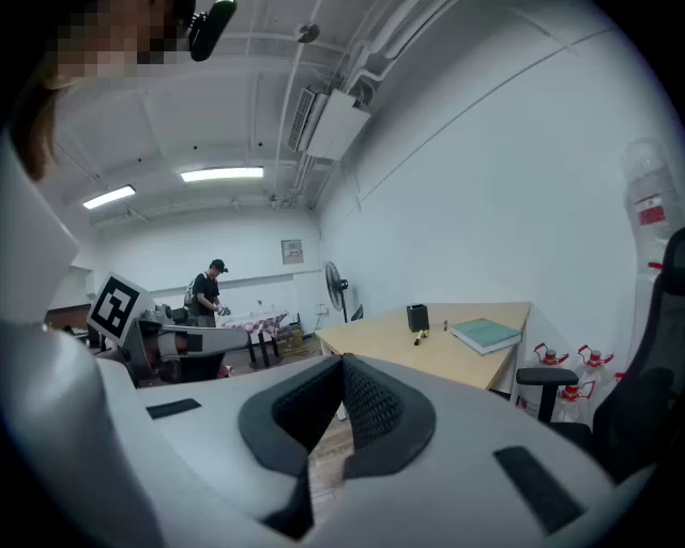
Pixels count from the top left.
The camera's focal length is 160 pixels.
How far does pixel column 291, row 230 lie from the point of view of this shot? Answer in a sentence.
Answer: Pixel column 291, row 230 appears at a camera distance of 11.2 feet.
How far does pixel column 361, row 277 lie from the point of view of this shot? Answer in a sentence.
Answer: In camera coordinates, pixel column 361, row 277 has a depth of 7.4 feet.
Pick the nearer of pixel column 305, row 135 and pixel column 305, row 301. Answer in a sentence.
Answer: In this photo, of pixel column 305, row 135 and pixel column 305, row 301, the one closer to the camera is pixel column 305, row 135.
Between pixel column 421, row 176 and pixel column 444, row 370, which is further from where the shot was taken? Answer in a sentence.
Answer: Between pixel column 444, row 370 and pixel column 421, row 176, the greater distance from the camera belongs to pixel column 421, row 176.
